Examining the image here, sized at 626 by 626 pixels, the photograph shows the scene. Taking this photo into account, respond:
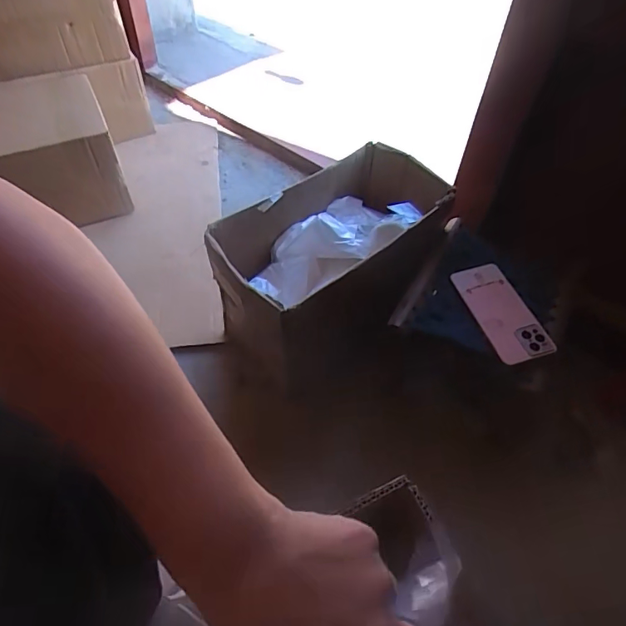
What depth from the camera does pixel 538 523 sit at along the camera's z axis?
73.0 cm

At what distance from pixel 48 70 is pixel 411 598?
44.04 inches

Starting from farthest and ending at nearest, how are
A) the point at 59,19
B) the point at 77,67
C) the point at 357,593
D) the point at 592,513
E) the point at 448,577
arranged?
the point at 77,67 > the point at 59,19 > the point at 592,513 > the point at 448,577 > the point at 357,593

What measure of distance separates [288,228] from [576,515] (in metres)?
0.61

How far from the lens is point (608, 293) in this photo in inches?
31.49

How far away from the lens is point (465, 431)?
0.76 m

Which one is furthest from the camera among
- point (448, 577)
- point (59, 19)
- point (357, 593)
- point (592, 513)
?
point (59, 19)

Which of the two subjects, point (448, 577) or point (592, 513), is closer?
point (448, 577)

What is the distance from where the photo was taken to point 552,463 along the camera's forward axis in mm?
737

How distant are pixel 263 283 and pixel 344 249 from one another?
13.4 centimetres

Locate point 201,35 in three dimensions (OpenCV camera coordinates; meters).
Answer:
(-0.344, -0.857, 1.467)

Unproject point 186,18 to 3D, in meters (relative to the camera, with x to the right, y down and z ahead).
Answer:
(-0.377, -0.878, 1.416)

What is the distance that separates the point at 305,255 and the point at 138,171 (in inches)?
23.18

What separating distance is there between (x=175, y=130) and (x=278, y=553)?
3.972 feet

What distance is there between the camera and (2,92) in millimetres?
954

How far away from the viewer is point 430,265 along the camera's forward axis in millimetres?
734

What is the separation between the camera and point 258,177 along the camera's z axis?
44.58 inches

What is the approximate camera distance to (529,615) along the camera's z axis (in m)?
0.70

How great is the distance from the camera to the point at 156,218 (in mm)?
1042

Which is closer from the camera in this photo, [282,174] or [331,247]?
[331,247]

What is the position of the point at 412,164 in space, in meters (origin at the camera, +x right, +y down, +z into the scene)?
(0.159, -0.238, 0.765)

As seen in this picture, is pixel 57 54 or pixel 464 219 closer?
pixel 464 219

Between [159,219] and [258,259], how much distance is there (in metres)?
0.38
